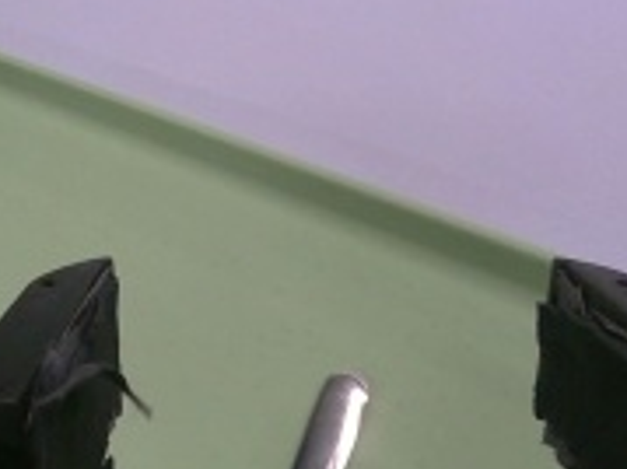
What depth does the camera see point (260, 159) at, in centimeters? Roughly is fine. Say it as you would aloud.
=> Twenty centimetres.
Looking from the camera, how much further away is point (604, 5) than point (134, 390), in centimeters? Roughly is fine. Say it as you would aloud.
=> Five centimetres.
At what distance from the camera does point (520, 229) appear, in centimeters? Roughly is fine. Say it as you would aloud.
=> Nineteen centimetres.
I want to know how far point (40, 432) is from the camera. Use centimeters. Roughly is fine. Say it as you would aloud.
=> Seven centimetres.
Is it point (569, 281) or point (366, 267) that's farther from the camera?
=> Point (366, 267).
